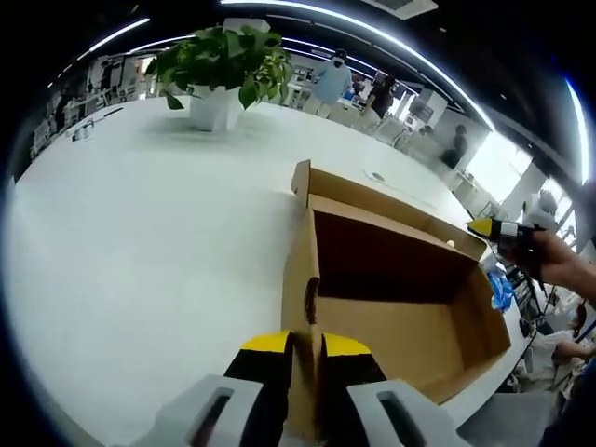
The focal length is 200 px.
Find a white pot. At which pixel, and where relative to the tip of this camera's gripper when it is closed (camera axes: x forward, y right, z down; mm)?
(213, 110), offset (225, -219, -363)

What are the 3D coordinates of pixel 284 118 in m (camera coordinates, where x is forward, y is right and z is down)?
(0.637, -0.085, -0.468)

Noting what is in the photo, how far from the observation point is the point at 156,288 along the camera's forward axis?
0.489ft

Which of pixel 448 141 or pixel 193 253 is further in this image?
pixel 448 141

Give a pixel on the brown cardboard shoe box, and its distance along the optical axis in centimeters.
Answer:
(400, 307), 20.4 centimeters

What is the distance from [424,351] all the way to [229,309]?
8.62 inches

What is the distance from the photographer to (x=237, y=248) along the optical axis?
215 millimetres

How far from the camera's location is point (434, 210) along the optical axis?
52.8cm

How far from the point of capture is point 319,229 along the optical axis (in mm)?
158

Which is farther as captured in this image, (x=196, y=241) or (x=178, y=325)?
(x=196, y=241)

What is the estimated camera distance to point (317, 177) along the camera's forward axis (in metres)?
0.274

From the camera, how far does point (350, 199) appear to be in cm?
29.5

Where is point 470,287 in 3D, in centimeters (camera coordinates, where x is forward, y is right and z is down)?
(20.8, 24.0, 6.6)

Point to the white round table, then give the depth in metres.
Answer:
(140,233), 0.176 metres

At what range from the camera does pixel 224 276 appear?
7.39 inches

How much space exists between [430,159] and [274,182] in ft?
10.769

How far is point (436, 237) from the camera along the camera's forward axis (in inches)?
11.73

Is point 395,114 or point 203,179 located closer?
point 203,179

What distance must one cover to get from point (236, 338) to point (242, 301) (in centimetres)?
3.8

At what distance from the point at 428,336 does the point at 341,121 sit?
304.3 cm
